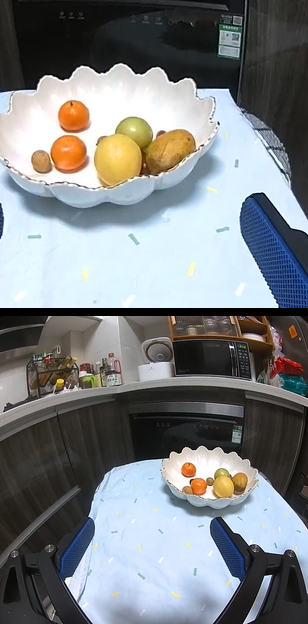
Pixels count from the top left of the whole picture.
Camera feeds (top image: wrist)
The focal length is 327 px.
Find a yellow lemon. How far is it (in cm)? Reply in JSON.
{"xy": [118, 159], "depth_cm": 34.8}
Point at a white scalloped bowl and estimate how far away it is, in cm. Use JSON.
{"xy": [21, 122], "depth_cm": 44.7}
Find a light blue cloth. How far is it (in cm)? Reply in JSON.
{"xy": [116, 270], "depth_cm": 27.3}
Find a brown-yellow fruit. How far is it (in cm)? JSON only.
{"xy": [169, 150], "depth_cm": 35.8}
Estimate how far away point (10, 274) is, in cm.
26.8
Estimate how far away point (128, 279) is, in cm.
26.4
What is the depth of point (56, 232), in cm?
31.9
